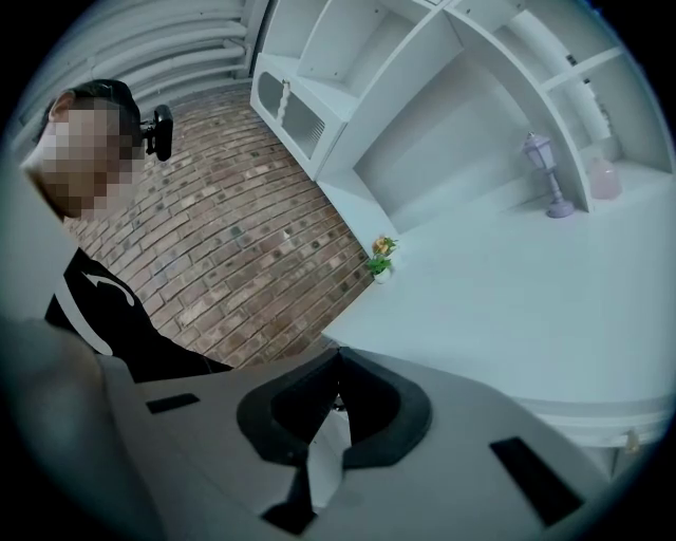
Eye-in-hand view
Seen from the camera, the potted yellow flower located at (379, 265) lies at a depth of 0.560 metres.
